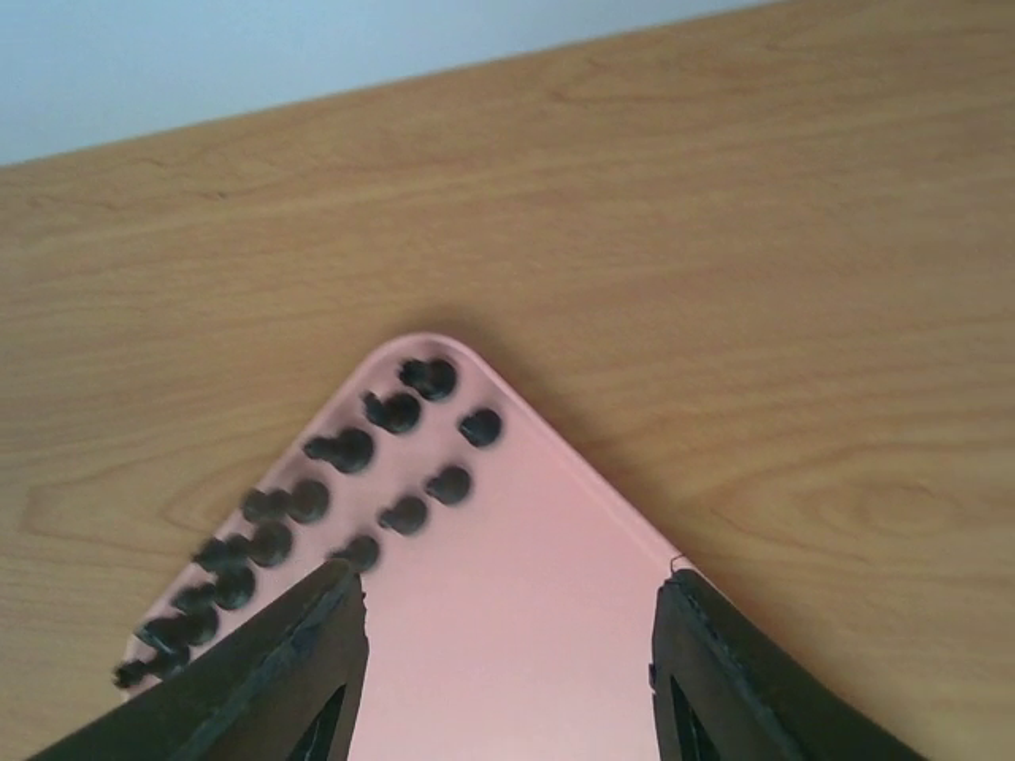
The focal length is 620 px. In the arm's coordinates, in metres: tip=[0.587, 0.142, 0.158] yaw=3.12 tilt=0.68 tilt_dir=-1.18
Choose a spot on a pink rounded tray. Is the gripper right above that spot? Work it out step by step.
Pink rounded tray: pixel (513, 611)
Spot straight below the gripper: (634, 534)
Offset right in the picture: about -0.046 m
Offset up in the picture: about -0.030 m
Picture right, in the arm's axes = (cos(yaw), sin(yaw)) = (cos(3.12), sin(3.12)) = (-1.000, 0.022)
Picture up, in the arm's axes = (-sin(yaw), cos(yaw)) = (-0.022, -1.000)
Move = offset right * picture right + offset up * picture up = -0.046 * (-1.000, 0.022) + (-0.030) * (-0.022, -1.000) = (0.047, 0.029) m
New position = tip + move = (0.587, 0.142) + (0.047, 0.029) = (0.634, 0.171) m
Distance to move = sqrt(0.047^2 + 0.029^2) = 0.055 m
Lined up (within 0.02 m)? 0.055 >= 0.02, so no
